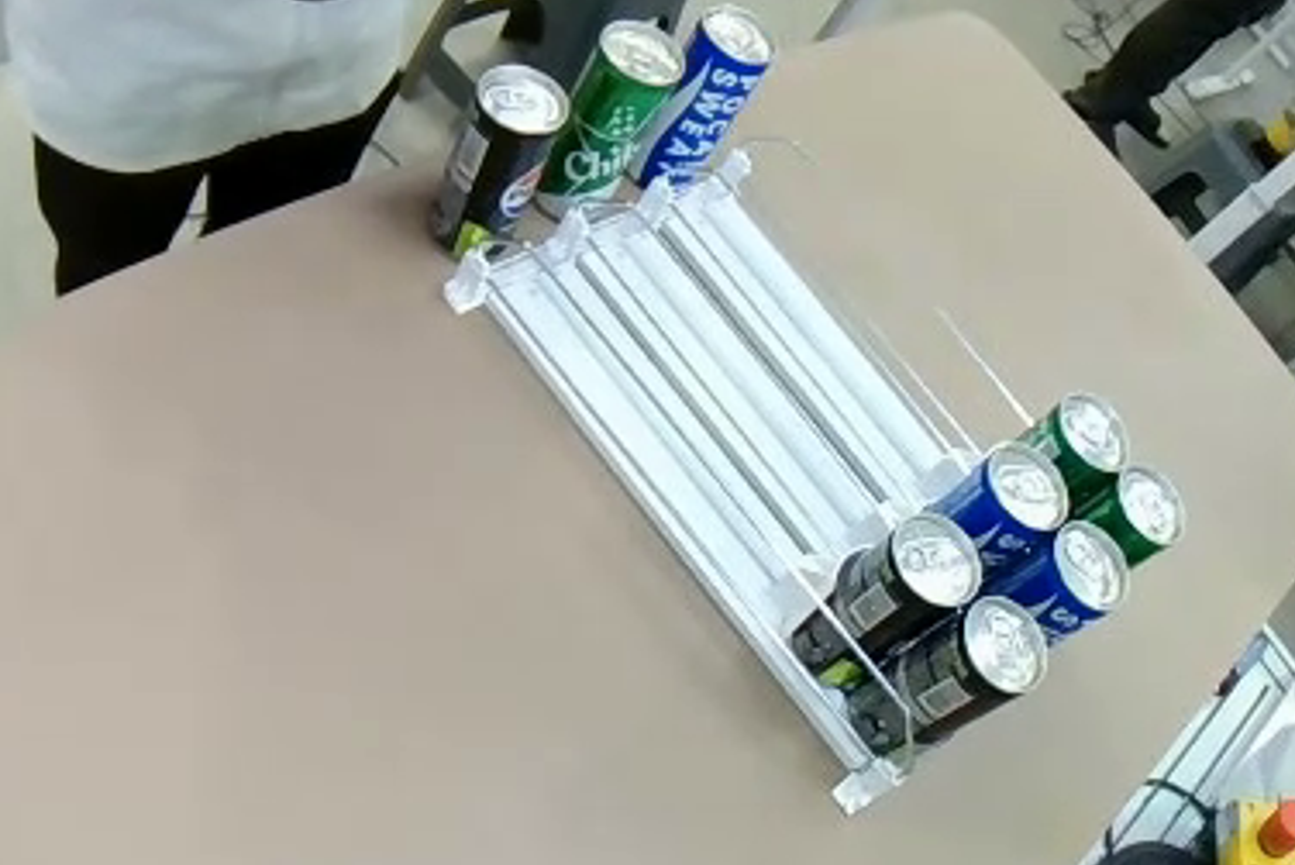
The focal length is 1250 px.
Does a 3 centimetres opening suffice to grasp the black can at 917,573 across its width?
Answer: no
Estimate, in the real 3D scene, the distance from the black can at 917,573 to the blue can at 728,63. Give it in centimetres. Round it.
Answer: About 35 centimetres.
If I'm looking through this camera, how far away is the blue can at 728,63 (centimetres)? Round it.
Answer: 72 centimetres or so.
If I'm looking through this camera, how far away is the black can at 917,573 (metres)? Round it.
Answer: I'd estimate 0.61 metres.
